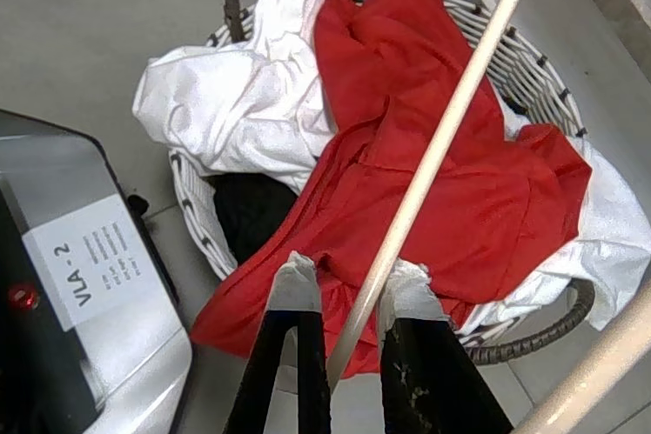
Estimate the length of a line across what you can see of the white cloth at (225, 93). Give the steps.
Real size ~ 15.7 cm
Endpoints: (134, 100), (321, 87)
Apparent size = sqrt((321 - 134)**2 + (100 - 87)**2) = 187 px
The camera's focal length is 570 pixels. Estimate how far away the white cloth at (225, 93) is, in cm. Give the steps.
Distance from the camera = focal length * real size / apparent size = 570 * 15.7 / 187 = 47.9 cm
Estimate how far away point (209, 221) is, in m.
0.51
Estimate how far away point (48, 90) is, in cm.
81.1
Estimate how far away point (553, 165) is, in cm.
45.4
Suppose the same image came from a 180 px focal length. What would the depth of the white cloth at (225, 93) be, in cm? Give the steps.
Distance from the camera = focal length * real size / apparent size = 180 * 15.7 / 187 = 15.1 cm
